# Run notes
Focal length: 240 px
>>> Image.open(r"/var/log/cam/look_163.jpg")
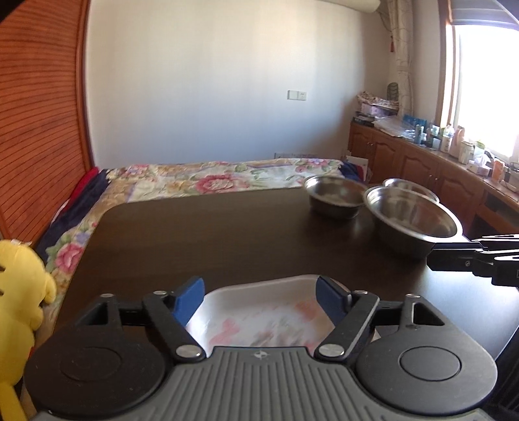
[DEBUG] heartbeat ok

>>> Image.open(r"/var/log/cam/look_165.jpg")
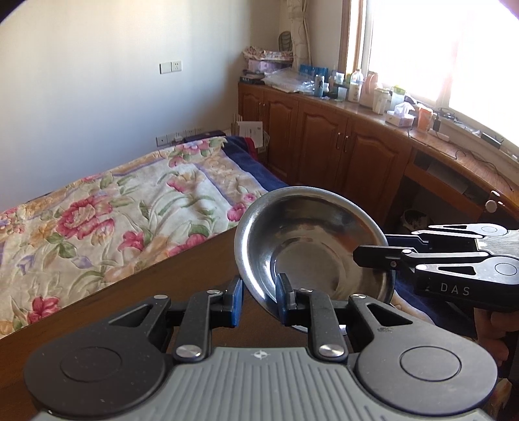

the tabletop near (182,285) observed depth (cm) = 28
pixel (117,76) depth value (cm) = 124
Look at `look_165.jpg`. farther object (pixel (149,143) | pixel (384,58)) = pixel (149,143)
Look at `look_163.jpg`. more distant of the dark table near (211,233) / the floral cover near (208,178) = floral cover
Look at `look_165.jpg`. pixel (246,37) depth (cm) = 156
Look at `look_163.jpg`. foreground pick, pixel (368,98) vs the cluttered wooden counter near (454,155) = cluttered wooden counter near (454,155)
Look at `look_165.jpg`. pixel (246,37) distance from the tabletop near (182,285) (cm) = 209
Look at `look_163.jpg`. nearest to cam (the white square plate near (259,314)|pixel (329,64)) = white square plate near (259,314)
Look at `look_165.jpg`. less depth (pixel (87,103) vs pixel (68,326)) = pixel (68,326)
